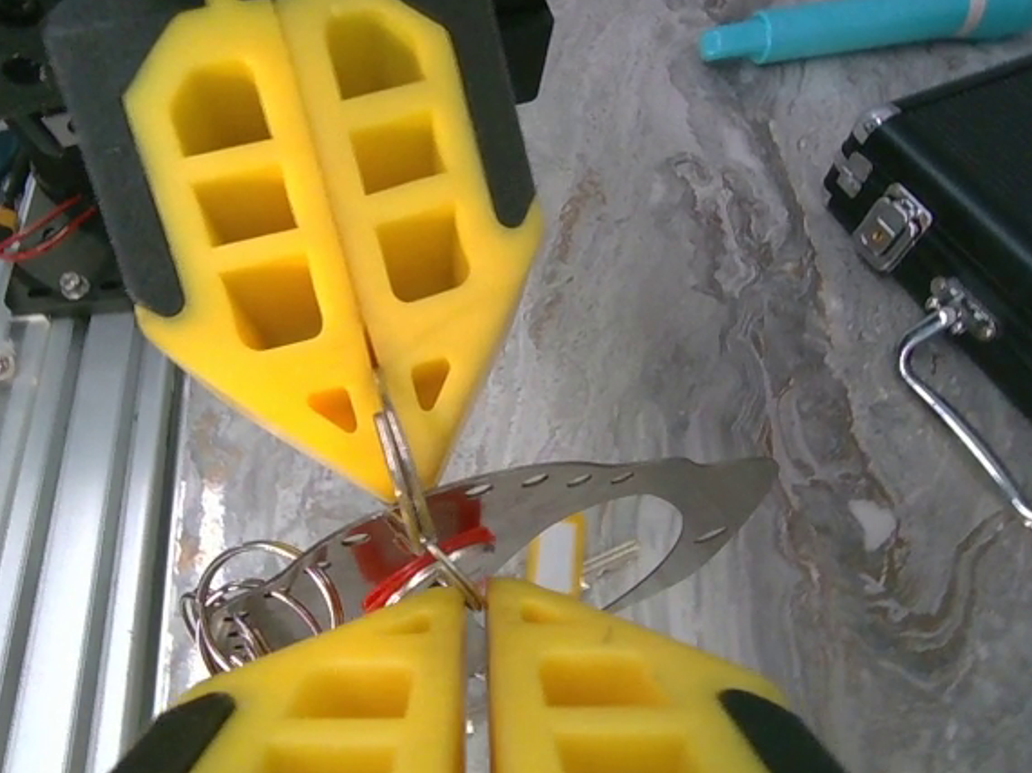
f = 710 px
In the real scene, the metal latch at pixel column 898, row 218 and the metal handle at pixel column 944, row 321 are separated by 5 centimetres, point to point.
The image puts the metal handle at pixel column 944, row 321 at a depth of 32 centimetres.
